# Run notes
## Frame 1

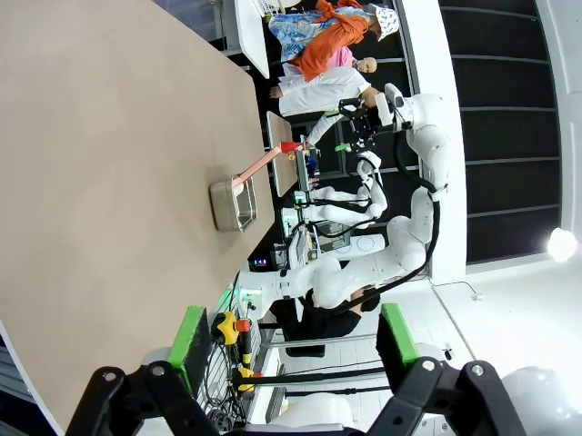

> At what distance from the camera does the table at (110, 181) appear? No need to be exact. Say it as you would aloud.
Three hundred sixty-two millimetres.
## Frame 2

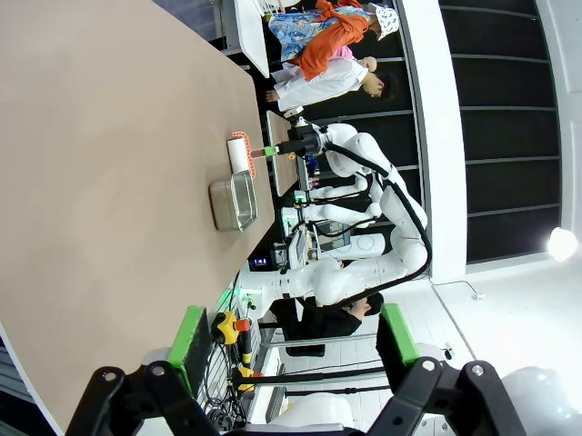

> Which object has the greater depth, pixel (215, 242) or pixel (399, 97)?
Pixel (399, 97).
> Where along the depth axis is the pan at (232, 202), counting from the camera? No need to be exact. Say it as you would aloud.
Six hundred sixty-eight millimetres.
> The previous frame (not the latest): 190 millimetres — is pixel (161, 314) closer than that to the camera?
No.
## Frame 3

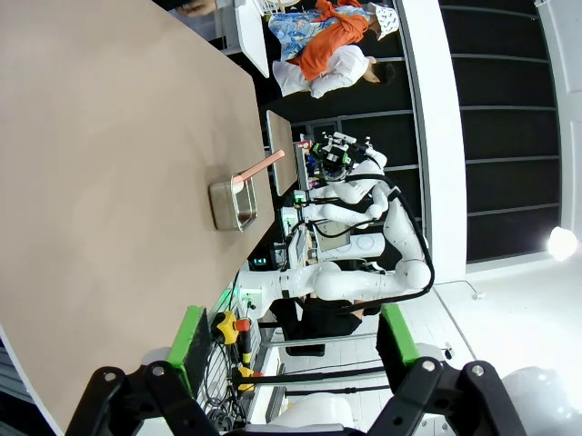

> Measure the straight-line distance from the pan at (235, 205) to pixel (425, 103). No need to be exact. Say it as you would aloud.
Four thousand four hundred twenty-six millimetres.
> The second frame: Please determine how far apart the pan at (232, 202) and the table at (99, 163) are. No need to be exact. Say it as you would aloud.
Three hundred forty-four millimetres.
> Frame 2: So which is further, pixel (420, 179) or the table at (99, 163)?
Pixel (420, 179).
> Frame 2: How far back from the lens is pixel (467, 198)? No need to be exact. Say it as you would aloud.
Four thousand five hundred ninety-one millimetres.
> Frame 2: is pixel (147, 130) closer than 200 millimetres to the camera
No.
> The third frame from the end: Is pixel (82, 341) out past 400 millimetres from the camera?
No.
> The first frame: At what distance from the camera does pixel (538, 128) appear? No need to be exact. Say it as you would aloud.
Four thousand one hundred seventy-one millimetres.
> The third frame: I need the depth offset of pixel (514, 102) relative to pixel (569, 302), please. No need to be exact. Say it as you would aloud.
Six hundred fifty-nine millimetres.
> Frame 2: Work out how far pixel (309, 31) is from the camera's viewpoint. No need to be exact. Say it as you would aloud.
One thousand nine hundred twenty-seven millimetres.
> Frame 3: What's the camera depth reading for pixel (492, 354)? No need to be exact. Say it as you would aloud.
Three thousand fifty-five millimetres.
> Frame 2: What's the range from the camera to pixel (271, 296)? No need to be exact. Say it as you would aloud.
One thousand two hundred twelve millimetres.
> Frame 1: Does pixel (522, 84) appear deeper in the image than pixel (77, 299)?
Yes.
